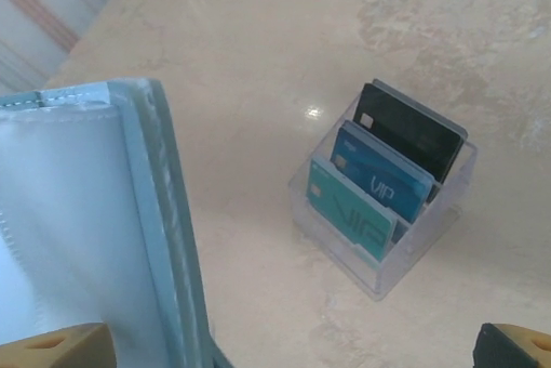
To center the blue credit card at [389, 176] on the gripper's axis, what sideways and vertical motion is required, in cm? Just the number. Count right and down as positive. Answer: (6.6, 5.6)
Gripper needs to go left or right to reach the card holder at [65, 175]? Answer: left
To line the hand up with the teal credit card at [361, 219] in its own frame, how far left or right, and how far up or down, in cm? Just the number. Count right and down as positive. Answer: (4.7, 8.7)
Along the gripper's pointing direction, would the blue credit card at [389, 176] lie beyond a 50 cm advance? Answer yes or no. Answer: no
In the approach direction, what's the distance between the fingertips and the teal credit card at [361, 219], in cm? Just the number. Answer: 20.2
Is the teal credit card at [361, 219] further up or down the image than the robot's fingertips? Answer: up
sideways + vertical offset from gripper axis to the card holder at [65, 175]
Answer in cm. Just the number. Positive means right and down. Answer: (-5.1, -3.4)
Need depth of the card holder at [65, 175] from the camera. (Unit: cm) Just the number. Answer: 9.2
